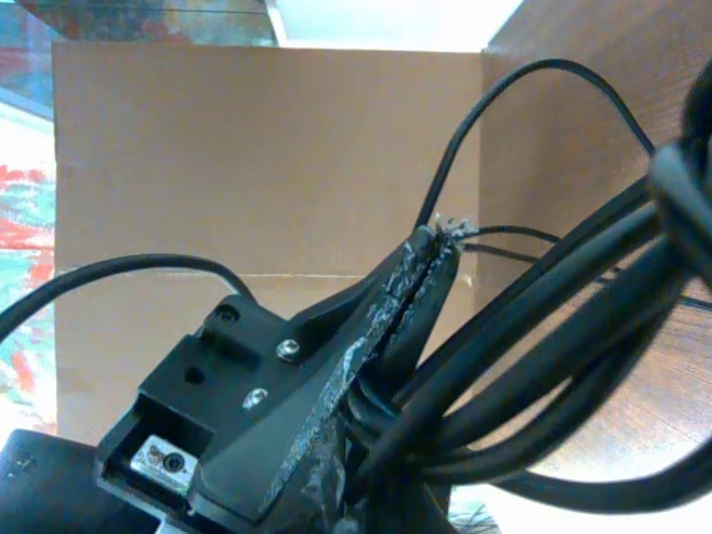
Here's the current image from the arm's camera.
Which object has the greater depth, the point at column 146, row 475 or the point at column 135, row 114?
the point at column 135, row 114

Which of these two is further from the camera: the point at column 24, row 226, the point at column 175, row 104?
the point at column 24, row 226

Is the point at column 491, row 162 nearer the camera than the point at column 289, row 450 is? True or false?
false

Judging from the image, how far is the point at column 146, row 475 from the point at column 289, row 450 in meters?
approx. 0.051 metres

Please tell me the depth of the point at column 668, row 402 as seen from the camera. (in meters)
approx. 0.373 metres

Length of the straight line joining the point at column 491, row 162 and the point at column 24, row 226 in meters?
approx. 2.327 metres

